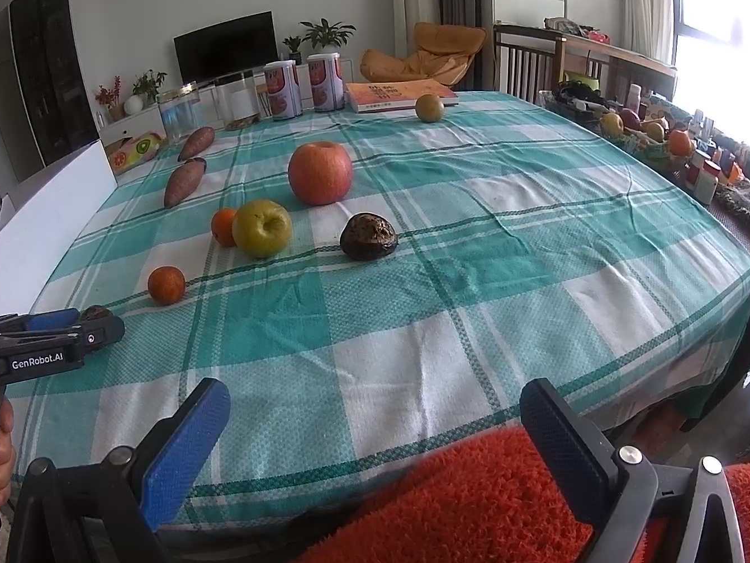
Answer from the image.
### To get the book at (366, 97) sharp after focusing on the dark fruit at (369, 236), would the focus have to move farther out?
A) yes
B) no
A

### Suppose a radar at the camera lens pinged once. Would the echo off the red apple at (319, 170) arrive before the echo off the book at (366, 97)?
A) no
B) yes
B

